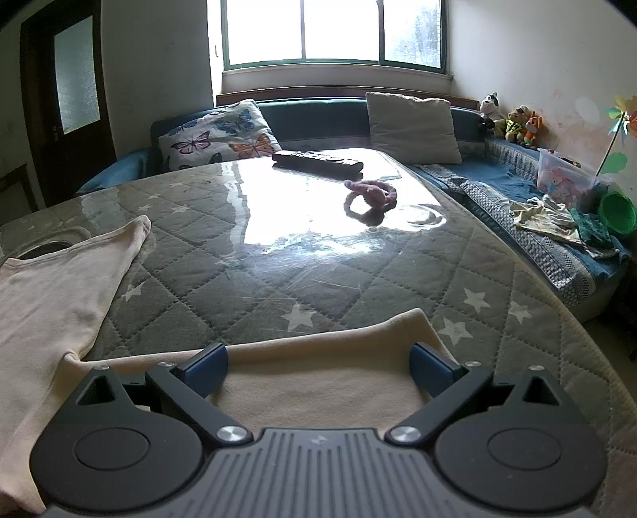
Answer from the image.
The quilted grey star-patterned desk located at (x=279, y=279) and the point at (x=498, y=413) differ in depth, and the closer of them is the point at (x=498, y=413).
The distance separating the point at (x=215, y=130) and the quilted grey star-patterned desk located at (x=279, y=279) is roughly 5 feet.
The distance from the camera to the point at (x=324, y=124) is 6 feet.
In camera coordinates, the point at (x=443, y=185) has a depth of 4 feet.
Along the optical axis, the point at (x=328, y=135) is offset behind the point at (x=215, y=130) by 1 foot.
Of the two, the point at (x=266, y=23) and the point at (x=415, y=284), the farther is the point at (x=266, y=23).
